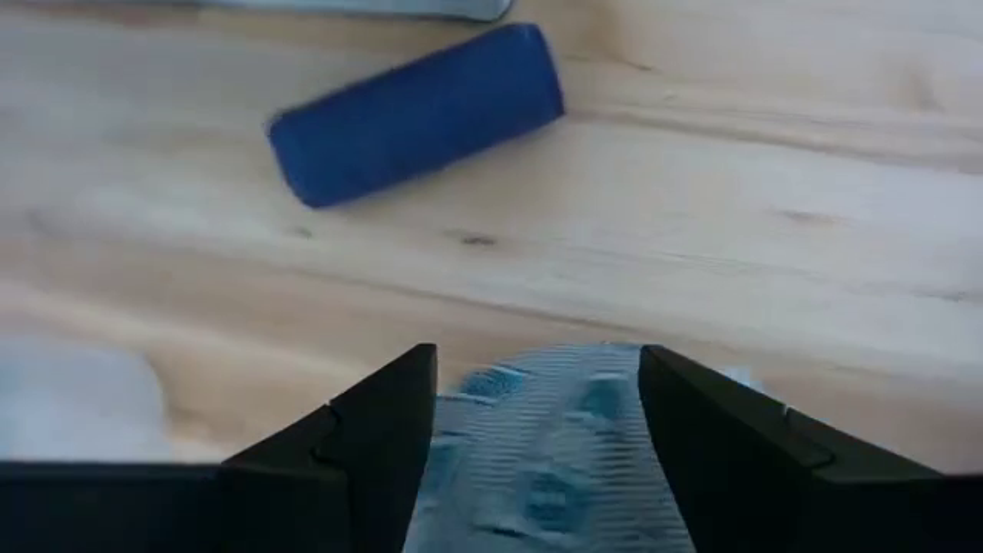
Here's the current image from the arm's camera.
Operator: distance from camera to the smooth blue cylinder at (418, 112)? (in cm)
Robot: 17.7
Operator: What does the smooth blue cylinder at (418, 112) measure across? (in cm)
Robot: 3.9
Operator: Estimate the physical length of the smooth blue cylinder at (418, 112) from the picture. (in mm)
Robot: 107
